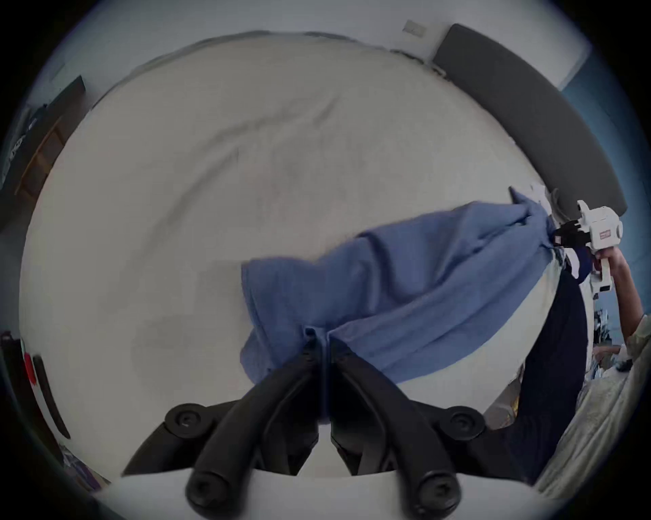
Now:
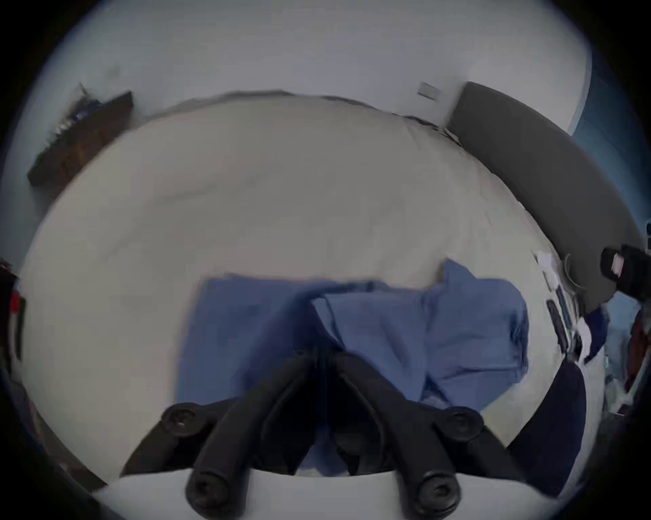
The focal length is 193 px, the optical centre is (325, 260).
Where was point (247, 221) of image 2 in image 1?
[350, 150]
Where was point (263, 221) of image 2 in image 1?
[365, 151]
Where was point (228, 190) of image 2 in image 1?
[304, 121]
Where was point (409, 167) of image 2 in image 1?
[432, 105]
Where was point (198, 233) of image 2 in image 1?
[305, 164]
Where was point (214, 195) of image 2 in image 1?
[291, 126]
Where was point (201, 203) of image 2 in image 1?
[281, 134]
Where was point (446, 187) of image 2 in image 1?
[462, 124]
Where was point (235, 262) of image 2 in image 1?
[368, 189]
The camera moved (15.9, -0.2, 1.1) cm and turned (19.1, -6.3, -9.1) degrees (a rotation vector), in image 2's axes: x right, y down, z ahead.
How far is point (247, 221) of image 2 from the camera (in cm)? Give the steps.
In image 1: (350, 150)
Lens distortion: too large to triangulate
Depth by eye ~ 21.2 cm
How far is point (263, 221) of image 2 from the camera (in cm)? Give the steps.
In image 1: (365, 151)
Lens distortion: too large to triangulate
Depth by eye ~ 21.5 cm
